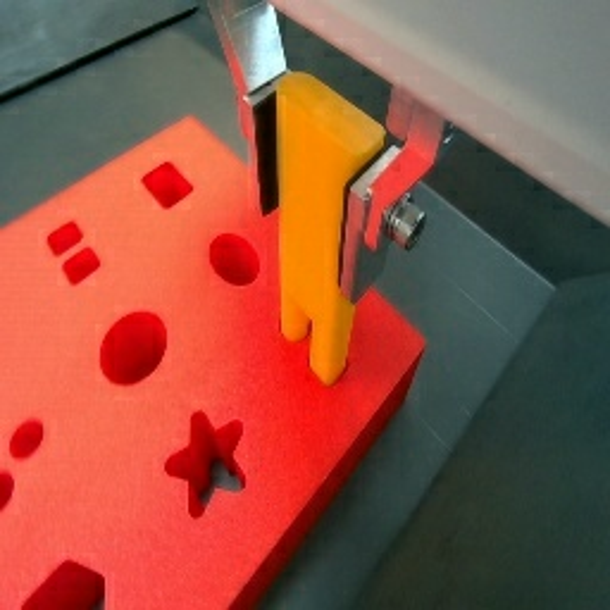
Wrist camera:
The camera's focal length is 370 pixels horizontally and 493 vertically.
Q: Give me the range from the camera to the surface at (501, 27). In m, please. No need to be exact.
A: 0.06m
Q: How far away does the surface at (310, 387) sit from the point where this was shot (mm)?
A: 197mm
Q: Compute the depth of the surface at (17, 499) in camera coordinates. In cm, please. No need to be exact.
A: 17cm
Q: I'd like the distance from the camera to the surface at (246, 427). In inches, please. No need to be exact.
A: 7in
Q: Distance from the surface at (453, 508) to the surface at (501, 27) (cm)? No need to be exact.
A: 19cm
